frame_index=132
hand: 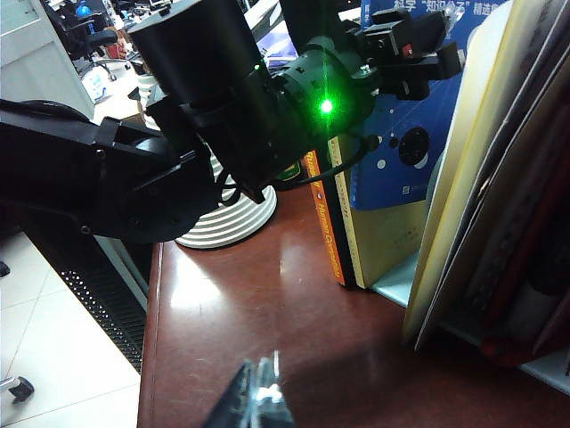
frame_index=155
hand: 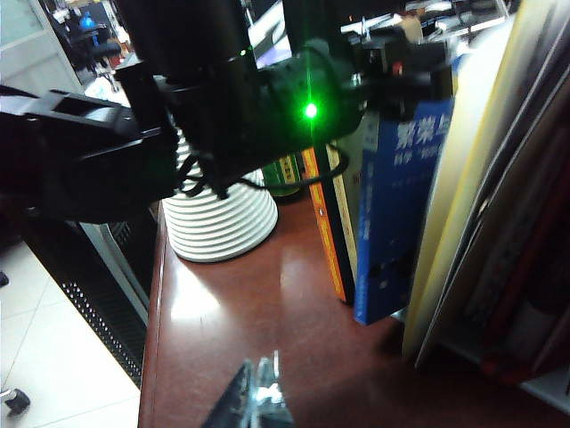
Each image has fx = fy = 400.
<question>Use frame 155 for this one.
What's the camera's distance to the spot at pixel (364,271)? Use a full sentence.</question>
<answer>The photo places the spot at pixel (364,271) at a depth of 35.2 cm.</answer>
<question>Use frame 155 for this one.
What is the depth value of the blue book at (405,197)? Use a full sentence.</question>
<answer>The blue book at (405,197) lies at roughly 31.5 cm from the camera.</answer>
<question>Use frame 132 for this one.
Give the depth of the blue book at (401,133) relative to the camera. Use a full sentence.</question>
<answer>The photo places the blue book at (401,133) at a depth of 32.6 cm.</answer>
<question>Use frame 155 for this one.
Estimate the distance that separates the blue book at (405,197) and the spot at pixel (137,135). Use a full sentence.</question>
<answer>The segment joining the blue book at (405,197) and the spot at pixel (137,135) has a length of 20.0 cm.</answer>
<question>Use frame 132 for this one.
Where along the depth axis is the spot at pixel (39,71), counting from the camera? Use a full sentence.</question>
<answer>In camera coordinates, the spot at pixel (39,71) has a depth of 192.5 cm.</answer>
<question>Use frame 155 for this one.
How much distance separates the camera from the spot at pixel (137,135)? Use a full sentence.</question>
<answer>From the lens, the spot at pixel (137,135) is about 21.4 cm away.</answer>
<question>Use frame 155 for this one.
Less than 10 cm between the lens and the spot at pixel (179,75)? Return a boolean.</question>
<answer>False</answer>
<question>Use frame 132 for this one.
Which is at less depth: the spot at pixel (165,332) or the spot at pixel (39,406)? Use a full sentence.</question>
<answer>Measured from the camera, the closer of the spot at pixel (165,332) and the spot at pixel (39,406) is the spot at pixel (165,332).</answer>
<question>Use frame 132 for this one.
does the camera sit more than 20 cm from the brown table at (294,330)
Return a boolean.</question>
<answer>True</answer>
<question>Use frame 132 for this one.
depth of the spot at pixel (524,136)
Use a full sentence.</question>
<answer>The spot at pixel (524,136) is at a depth of 20.3 cm.</answer>
